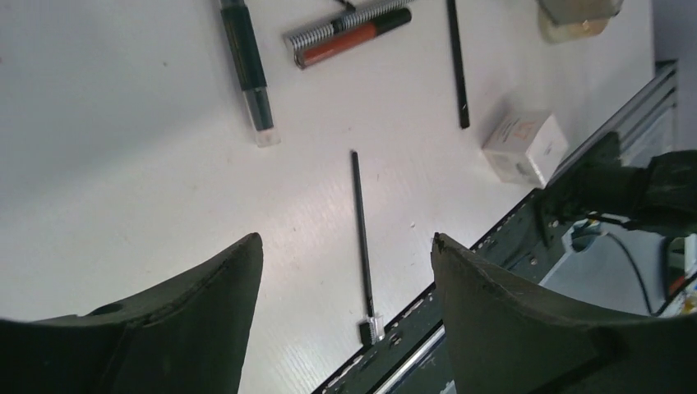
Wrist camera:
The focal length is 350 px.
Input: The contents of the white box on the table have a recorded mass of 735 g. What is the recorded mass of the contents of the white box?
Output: The recorded mass of the contents of the white box is 735 g.
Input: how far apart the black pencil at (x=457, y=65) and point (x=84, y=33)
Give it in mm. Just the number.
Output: 279
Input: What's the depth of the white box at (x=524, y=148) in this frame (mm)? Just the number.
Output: 329
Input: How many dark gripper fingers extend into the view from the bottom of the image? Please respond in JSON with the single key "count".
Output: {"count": 2}
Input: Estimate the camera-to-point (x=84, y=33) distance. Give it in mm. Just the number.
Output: 185
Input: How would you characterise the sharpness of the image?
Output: Somewhat soft and slightly blurred.
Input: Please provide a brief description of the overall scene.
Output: The photograph looks down on a pale work surface on which several slender, mostly dark items lie, together with a reddish tube and a small carton. Dark gripper parts extend into the lower portion of the view. Beyond the edge of the surface, there is blurred equipment with cables.
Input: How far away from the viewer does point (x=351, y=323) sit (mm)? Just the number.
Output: 310
